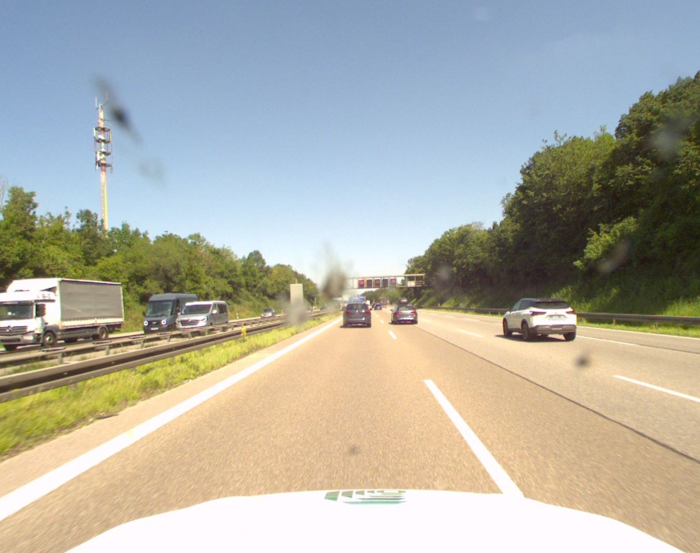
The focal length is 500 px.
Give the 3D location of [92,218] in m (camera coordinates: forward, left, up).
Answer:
(65.12, 32.97, 7.21)

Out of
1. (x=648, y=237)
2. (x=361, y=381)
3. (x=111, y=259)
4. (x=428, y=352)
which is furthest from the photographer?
(x=111, y=259)

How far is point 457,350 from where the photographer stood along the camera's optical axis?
15.5 metres

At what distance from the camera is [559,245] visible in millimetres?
51920

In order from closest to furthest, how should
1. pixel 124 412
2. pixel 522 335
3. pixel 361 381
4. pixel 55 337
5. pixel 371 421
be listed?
1. pixel 371 421
2. pixel 124 412
3. pixel 361 381
4. pixel 522 335
5. pixel 55 337

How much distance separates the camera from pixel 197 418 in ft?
22.1

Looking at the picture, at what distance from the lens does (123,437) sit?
229 inches

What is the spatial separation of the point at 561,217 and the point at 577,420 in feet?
164

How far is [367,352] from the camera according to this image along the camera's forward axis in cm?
1565

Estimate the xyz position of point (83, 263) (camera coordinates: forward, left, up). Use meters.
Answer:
(61.62, 32.34, 1.49)

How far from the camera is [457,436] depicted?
5.58 metres

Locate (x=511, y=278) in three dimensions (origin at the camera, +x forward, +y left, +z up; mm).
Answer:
(68829, -22277, -358)

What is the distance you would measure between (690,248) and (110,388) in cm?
3330

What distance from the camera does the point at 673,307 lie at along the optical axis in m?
26.7

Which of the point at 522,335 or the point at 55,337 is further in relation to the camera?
the point at 55,337

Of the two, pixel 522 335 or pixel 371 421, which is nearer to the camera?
pixel 371 421

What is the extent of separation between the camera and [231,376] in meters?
10.6

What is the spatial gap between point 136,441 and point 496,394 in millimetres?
5386

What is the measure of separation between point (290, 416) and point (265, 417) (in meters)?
0.33

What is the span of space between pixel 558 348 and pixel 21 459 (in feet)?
47.1

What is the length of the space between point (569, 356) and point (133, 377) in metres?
10.6

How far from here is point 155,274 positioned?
73.9 meters

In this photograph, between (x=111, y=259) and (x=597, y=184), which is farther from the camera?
(x=111, y=259)
